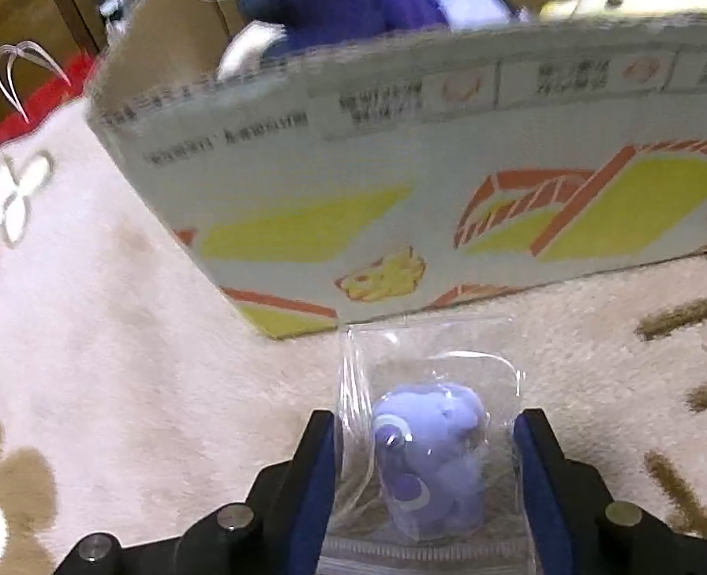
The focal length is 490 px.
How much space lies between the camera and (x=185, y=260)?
0.674 feet

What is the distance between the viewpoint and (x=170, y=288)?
20.0cm

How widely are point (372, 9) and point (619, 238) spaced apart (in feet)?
0.343

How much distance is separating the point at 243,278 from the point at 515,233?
0.079 metres

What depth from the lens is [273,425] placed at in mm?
163

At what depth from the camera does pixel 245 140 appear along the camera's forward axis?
0.306 feet

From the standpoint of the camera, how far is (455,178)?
11.0 centimetres

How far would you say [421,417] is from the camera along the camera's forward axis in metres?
0.119

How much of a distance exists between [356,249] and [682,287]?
0.124 metres

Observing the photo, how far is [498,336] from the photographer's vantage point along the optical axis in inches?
6.36

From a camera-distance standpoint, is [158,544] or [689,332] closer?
[158,544]

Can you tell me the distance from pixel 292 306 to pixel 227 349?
1.62 inches

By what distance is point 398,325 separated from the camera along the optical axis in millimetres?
169

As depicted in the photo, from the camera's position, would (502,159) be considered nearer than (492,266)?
Yes

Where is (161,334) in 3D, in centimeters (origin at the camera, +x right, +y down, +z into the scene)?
(-8.0, 1.9, 18.9)

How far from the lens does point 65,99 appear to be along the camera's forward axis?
0.637 meters

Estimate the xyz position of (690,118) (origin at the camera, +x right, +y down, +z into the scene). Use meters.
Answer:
(0.081, -0.043, 0.093)

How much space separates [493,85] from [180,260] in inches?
6.33

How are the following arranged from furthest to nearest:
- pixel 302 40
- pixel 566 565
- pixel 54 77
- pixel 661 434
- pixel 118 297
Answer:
1. pixel 54 77
2. pixel 118 297
3. pixel 661 434
4. pixel 302 40
5. pixel 566 565

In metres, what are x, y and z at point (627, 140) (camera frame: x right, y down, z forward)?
(0.065, -0.037, 0.100)

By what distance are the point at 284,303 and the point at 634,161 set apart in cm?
11.1

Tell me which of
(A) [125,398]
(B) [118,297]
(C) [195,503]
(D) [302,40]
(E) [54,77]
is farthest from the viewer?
(E) [54,77]
